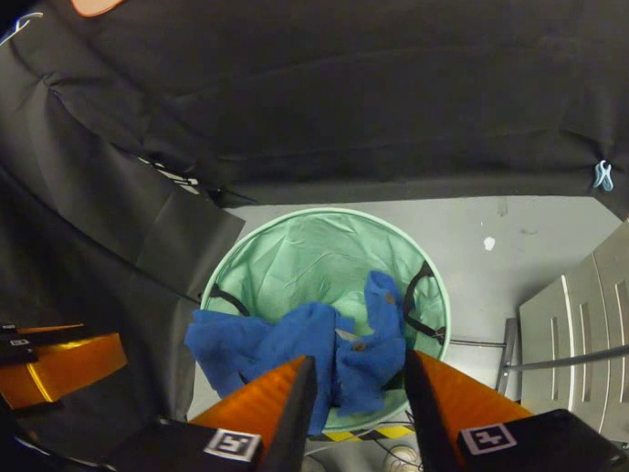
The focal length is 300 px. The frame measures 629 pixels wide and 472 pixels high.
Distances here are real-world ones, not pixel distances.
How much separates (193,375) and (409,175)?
122.9cm

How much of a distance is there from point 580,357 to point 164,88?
1.17 metres

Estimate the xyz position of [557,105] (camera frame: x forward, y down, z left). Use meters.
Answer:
(0.554, -0.448, -0.694)

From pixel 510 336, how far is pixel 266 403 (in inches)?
34.63

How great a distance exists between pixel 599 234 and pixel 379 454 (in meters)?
1.16

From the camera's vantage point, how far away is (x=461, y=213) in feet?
3.37

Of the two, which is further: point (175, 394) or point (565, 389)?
point (175, 394)

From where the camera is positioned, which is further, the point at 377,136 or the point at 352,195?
the point at 352,195

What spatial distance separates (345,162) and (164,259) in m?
0.76

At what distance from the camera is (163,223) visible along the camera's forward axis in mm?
987

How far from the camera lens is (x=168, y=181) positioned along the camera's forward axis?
0.96m

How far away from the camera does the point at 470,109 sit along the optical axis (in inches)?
26.18

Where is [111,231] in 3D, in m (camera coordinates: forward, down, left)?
(0.815, -0.019, 0.687)

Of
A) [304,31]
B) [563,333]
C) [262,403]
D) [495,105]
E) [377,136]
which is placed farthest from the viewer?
[377,136]

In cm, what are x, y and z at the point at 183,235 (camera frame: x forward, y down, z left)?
(105.8, -0.5, 51.2)

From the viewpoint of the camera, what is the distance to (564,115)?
57.8 cm

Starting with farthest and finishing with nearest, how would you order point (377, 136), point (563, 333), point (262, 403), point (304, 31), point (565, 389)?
point (377, 136)
point (304, 31)
point (563, 333)
point (565, 389)
point (262, 403)

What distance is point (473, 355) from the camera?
733 millimetres

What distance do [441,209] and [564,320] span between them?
725 mm

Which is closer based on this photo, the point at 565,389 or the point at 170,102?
the point at 565,389

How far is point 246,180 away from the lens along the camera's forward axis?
1.06 metres

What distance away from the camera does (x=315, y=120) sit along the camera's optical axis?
77.8 centimetres

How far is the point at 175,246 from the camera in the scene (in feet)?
3.38
